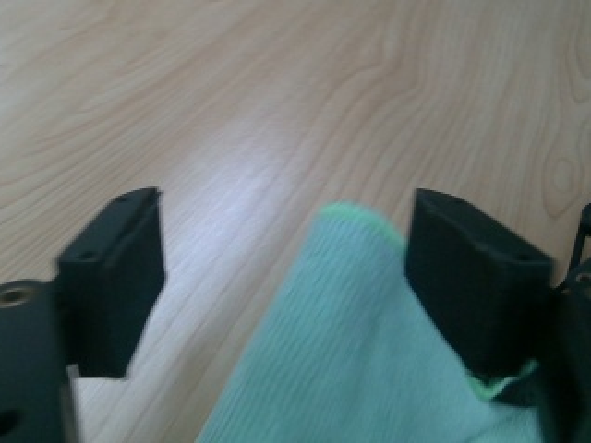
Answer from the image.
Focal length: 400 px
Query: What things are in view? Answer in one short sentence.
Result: A green cloth on a wood-grain surface and the black jaws of a gripper are in view.
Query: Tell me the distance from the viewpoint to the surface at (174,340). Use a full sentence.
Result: The camera is separated from the surface at (174,340) by 152 mm.
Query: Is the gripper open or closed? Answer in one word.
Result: Open
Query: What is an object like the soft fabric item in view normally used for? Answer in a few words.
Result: Wiping or drying things.
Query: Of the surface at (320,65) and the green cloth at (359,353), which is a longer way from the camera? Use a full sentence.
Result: Between the green cloth at (359,353) and the surface at (320,65), the one that lies farther from the camera is the surface at (320,65).
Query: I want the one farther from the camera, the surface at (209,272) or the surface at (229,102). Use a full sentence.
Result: Comparing how far the surface at (209,272) and the surface at (229,102) are from the camera, the farther is the surface at (229,102).
